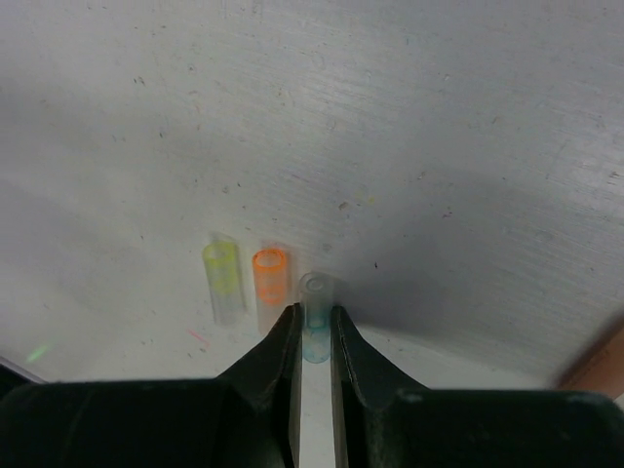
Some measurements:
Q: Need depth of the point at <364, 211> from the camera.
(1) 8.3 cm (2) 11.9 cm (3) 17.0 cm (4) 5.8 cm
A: (2) 11.9 cm
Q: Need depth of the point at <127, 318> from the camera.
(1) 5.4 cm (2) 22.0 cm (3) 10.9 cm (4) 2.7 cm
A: (2) 22.0 cm
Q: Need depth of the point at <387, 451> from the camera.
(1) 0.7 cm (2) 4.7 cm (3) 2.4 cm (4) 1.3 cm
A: (2) 4.7 cm
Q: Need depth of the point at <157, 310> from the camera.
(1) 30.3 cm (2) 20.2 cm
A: (2) 20.2 cm
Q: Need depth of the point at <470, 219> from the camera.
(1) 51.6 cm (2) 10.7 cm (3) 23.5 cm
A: (2) 10.7 cm
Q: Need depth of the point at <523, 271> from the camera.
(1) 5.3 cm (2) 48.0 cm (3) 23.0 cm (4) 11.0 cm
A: (4) 11.0 cm
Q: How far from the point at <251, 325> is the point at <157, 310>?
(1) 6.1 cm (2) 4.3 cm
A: (1) 6.1 cm
